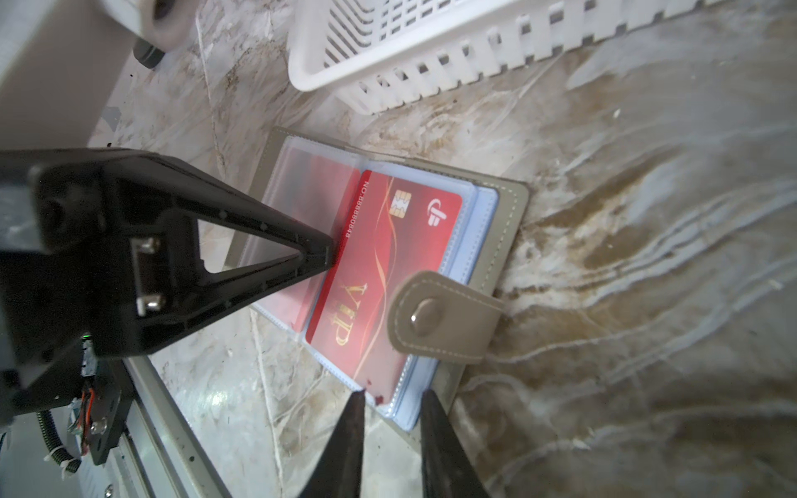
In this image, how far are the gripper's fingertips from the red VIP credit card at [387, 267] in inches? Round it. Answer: 2
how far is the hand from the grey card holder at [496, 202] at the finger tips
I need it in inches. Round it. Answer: 3
